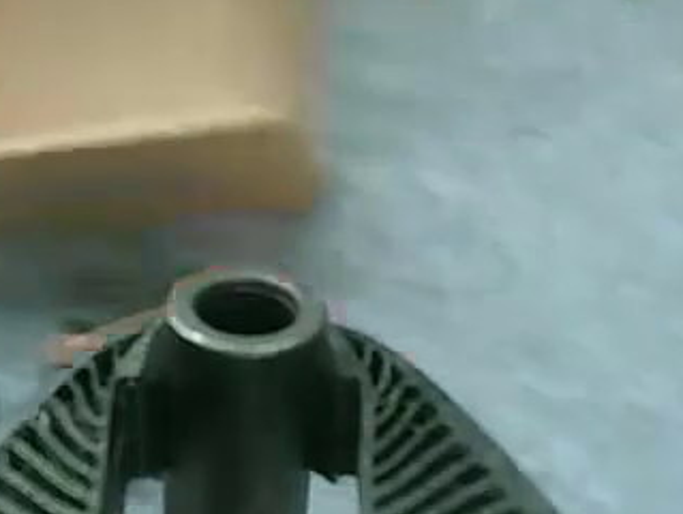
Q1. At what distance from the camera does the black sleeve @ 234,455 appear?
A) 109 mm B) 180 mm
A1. A) 109 mm

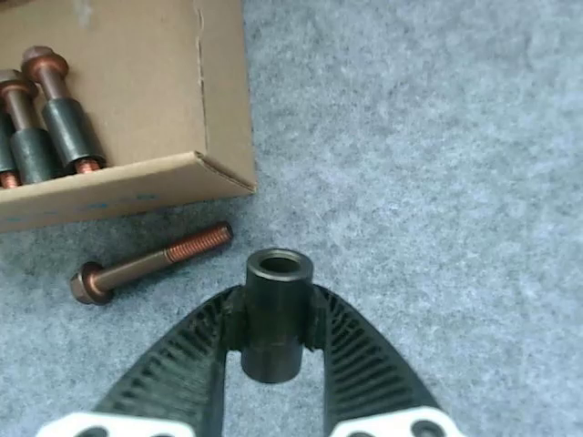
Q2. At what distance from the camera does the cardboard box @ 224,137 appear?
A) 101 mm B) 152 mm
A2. B) 152 mm

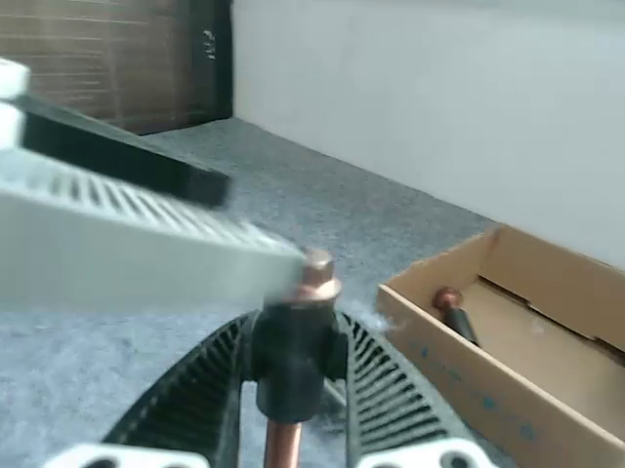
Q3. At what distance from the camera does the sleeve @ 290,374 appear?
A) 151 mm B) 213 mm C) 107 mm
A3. C) 107 mm

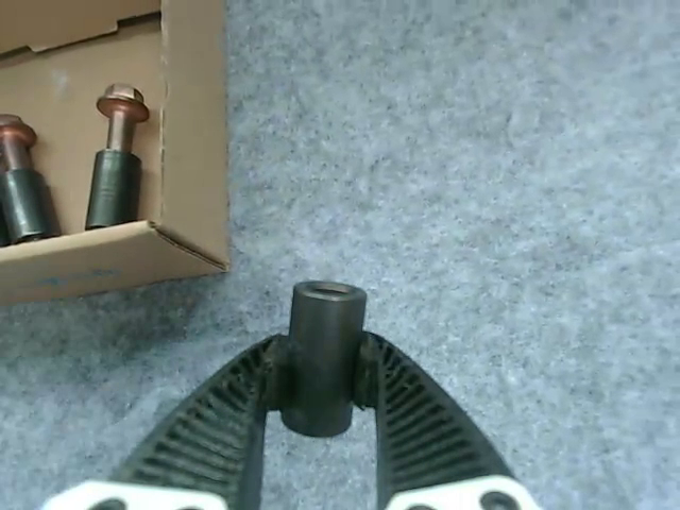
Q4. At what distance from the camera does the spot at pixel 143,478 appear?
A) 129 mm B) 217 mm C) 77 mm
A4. C) 77 mm

